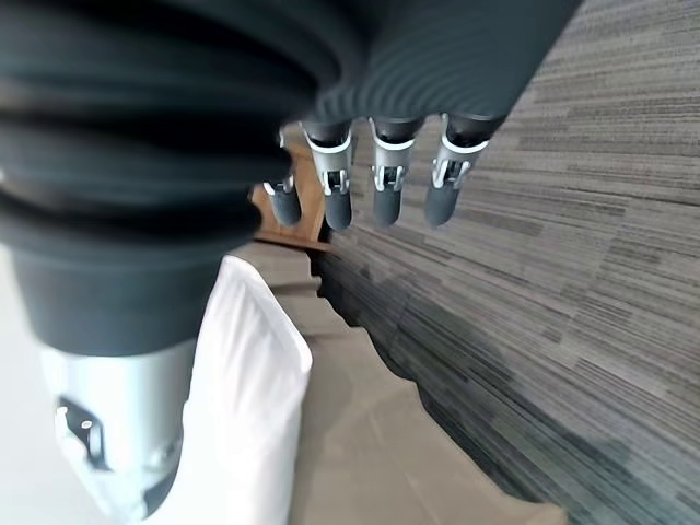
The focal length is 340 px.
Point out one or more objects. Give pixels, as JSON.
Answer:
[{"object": "skirt", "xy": [416, 439]}]

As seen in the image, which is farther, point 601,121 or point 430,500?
point 601,121

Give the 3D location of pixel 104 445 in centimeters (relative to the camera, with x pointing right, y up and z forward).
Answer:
(-6.1, -4.4, 9.2)

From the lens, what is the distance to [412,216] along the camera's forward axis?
3.536ft

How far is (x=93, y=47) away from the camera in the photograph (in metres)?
0.044

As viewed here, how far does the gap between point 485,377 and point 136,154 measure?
0.910 m

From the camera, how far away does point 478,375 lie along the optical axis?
0.847 metres

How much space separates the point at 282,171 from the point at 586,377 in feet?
2.633

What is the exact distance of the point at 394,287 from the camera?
1115 mm

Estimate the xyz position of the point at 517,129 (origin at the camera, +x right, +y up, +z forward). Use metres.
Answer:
(0.434, 0.354, 0.813)

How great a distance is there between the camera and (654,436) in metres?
0.573

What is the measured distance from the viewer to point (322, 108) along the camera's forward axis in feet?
0.266

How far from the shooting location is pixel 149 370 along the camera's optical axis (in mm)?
85

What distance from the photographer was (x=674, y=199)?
590 mm

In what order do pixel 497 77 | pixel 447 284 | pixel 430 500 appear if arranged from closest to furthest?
pixel 497 77 < pixel 430 500 < pixel 447 284

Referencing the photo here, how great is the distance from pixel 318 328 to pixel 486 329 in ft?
1.341

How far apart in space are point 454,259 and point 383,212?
81.4cm

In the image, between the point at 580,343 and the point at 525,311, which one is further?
the point at 525,311
